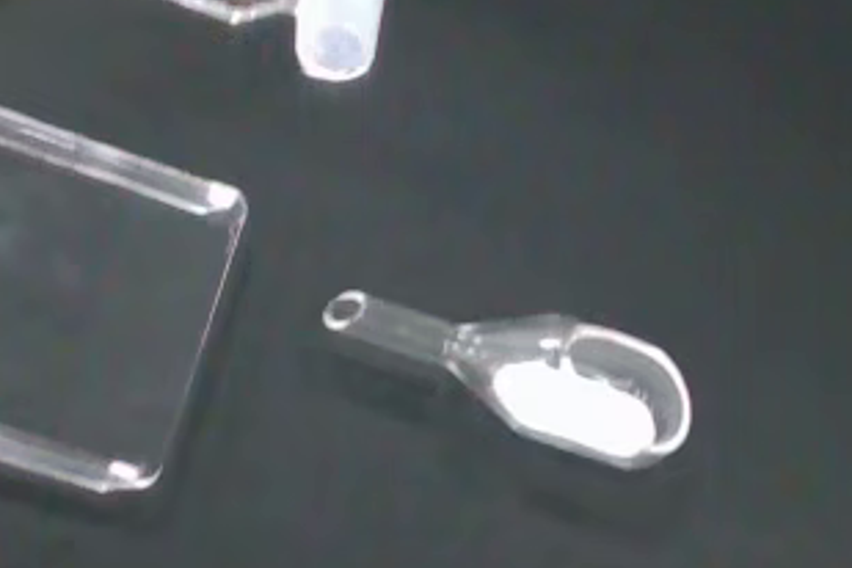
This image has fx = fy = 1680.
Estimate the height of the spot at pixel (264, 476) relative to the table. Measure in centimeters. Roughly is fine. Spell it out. zero centimetres
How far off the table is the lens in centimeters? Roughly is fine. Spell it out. forty centimetres
